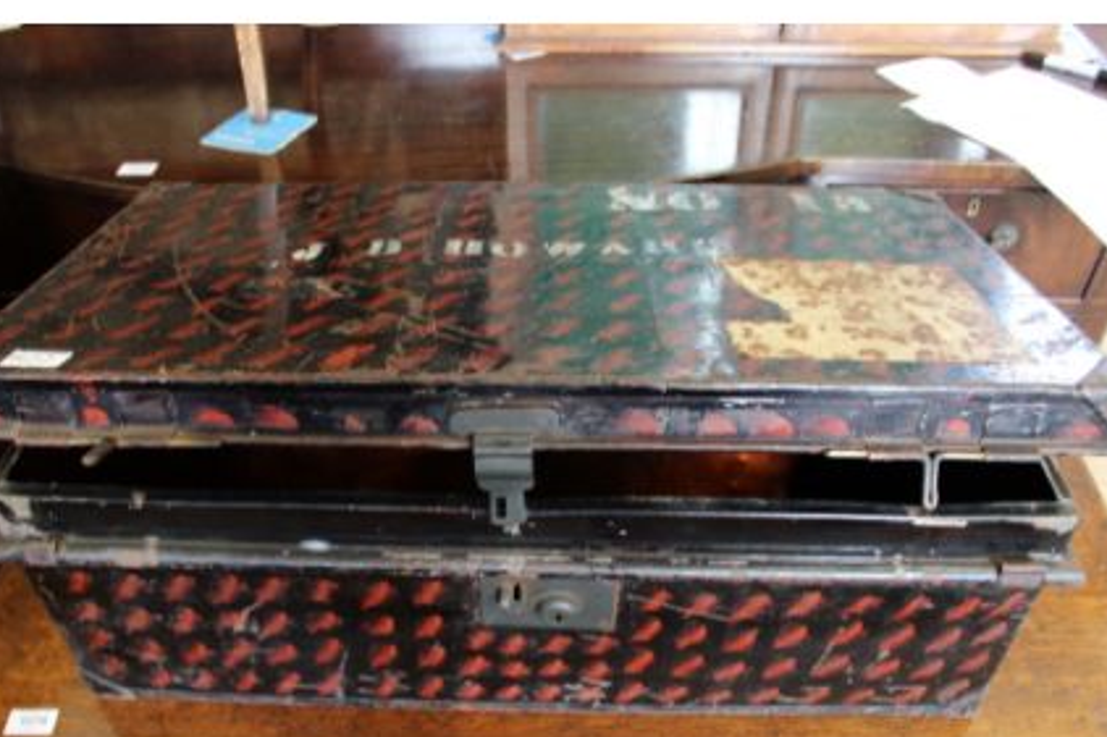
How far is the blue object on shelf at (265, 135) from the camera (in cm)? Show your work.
Edges: (200, 143), (317, 117)
Actual span ≈ 17.9 cm
Apparent span = √((317 - 200)² + (143 - 117)²) = 120 px
Focal length ≈ 850 px
Distance from the camera = focal length × actual span / apparent span = 850 × 17.9 / 120 = 126.8 cm
